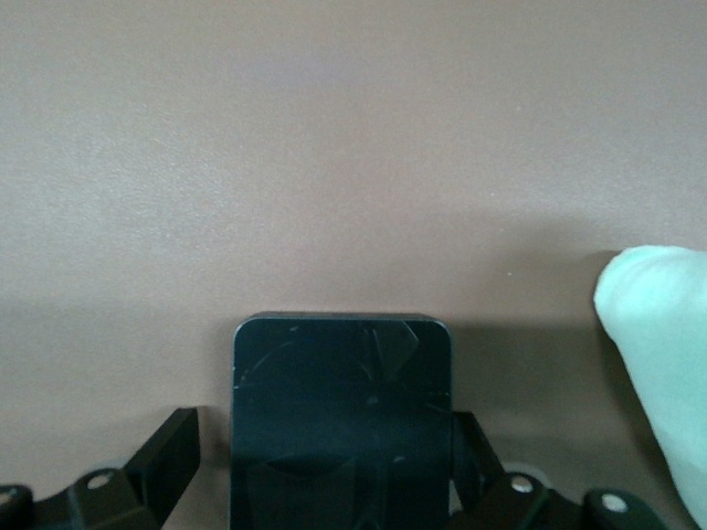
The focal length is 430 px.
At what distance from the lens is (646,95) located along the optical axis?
164 mm

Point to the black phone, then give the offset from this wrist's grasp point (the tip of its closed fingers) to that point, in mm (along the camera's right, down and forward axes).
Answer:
(341,410), offset (6, -16, -33)

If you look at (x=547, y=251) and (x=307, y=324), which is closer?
(x=307, y=324)

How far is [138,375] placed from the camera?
14.6 centimetres

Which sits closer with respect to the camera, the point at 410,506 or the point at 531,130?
the point at 410,506

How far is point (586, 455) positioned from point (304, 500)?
4.12 inches

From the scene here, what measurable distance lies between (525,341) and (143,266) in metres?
0.139

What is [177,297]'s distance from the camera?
0.148 m

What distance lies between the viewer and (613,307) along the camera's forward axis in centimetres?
14.3

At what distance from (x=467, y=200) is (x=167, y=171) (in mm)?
108

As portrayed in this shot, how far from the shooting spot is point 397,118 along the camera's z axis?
0.156 metres

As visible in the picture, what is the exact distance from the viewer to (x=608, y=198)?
16.1 cm

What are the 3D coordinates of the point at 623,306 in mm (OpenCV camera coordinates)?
(87, 13, 138)

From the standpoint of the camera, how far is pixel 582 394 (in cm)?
15.8

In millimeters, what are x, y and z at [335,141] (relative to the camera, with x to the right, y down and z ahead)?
(-8, -45, 154)

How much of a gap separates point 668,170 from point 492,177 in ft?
0.232

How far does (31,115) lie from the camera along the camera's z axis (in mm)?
146
